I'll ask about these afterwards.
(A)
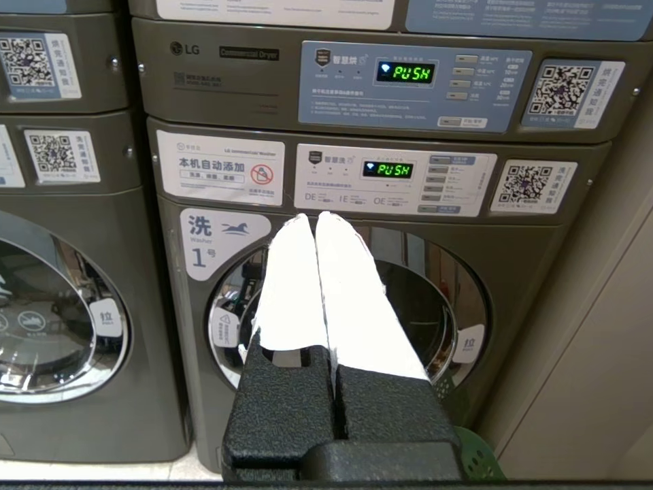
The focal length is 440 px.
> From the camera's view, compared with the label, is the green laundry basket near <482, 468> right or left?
right
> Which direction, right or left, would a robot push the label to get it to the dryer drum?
left
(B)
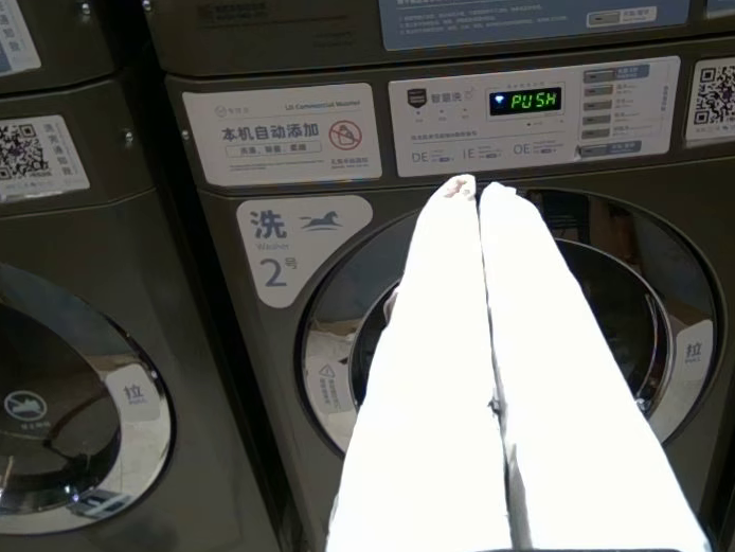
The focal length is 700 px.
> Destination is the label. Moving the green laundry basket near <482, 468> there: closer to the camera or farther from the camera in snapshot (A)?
closer
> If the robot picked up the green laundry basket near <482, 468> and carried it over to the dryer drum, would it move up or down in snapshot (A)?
up
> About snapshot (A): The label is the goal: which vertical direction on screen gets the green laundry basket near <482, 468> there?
up
